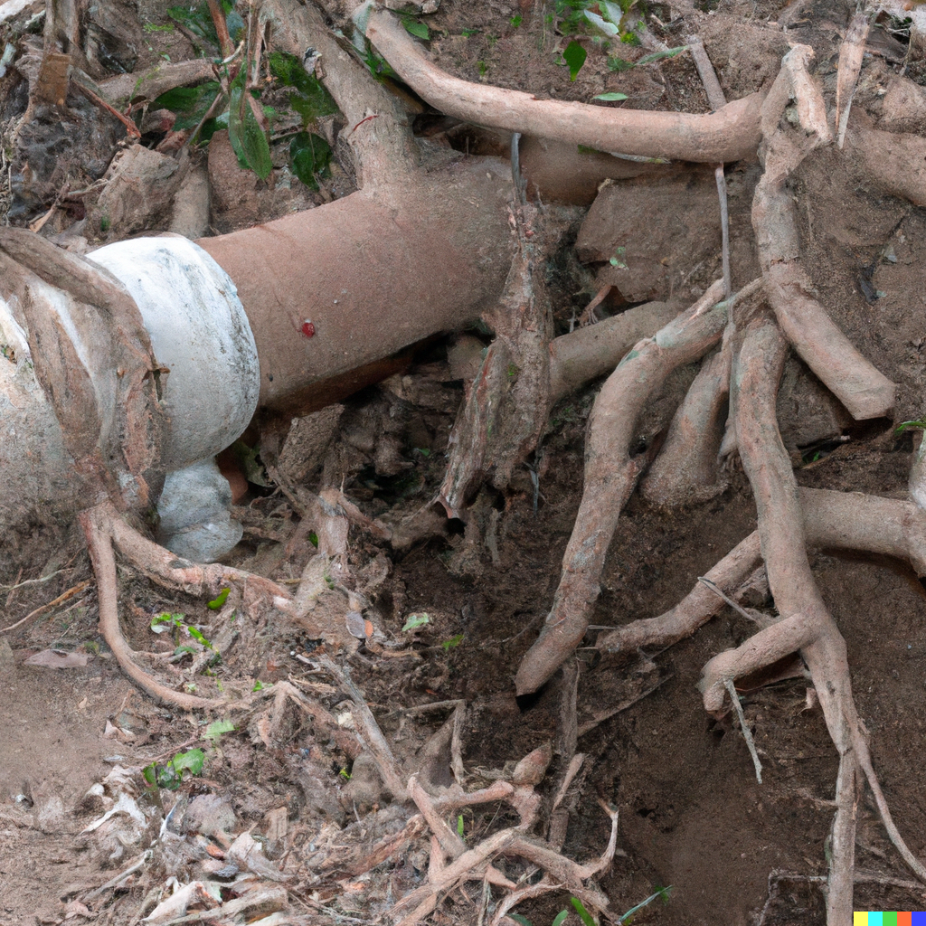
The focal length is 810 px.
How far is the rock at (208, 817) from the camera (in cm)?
172.7
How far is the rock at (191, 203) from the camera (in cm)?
331.6
